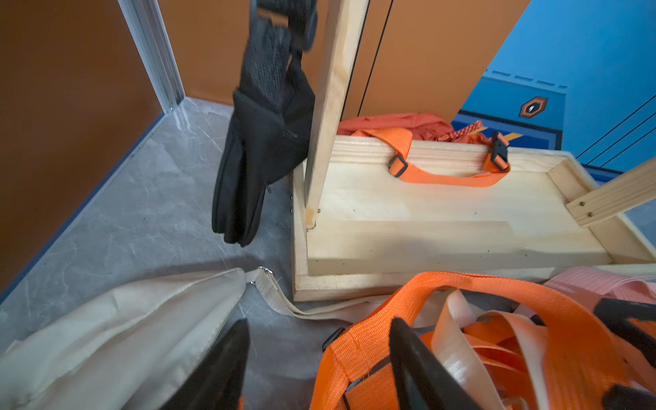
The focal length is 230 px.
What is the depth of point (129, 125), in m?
0.43
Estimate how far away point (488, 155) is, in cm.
42.8
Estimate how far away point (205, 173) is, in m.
0.38
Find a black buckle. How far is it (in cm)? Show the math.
Position in the image: (500, 147)
Opposite edges: (498, 131), (500, 170)
Size in pixels = √((500 - 498)² + (170 - 131)²) = 39 px
Actual size ≈ 6.7 cm
Depth = focal length × actual size / size in pixels = 230 × 6.7 / 39 = 39.5 cm
